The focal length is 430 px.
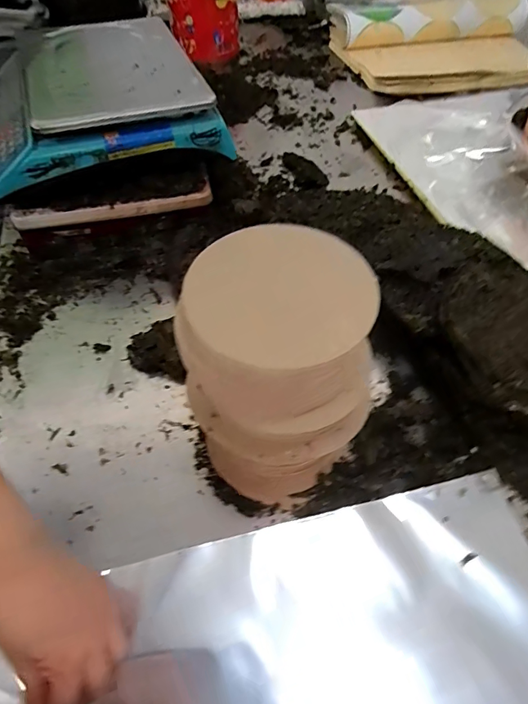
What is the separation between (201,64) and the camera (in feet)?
3.473

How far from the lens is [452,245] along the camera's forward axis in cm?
55.4

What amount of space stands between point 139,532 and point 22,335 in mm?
303

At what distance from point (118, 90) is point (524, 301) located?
1.932 feet

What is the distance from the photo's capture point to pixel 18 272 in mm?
614

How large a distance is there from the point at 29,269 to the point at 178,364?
273 millimetres

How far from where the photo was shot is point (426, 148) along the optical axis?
906 mm

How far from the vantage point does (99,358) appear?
542 millimetres

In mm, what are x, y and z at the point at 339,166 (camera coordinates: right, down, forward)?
(142, -344, 803)

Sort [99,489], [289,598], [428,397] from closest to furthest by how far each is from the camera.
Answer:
[289,598], [99,489], [428,397]

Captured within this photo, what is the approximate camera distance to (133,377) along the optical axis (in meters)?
0.522

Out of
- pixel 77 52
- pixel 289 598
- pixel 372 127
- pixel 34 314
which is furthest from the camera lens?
pixel 372 127

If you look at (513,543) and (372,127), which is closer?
(513,543)

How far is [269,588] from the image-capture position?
0.391 metres

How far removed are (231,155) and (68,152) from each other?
227 mm

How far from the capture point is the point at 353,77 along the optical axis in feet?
3.378

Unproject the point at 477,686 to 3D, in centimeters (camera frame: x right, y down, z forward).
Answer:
(17.7, 27.7, 34.9)

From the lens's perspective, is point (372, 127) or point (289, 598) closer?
point (289, 598)

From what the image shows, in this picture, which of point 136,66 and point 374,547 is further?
point 136,66

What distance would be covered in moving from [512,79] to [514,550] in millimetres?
1048

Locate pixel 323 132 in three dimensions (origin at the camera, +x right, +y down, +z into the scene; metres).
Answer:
(0.123, -0.445, 0.882)

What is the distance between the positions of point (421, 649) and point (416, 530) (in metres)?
0.096

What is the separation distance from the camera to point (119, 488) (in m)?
0.446
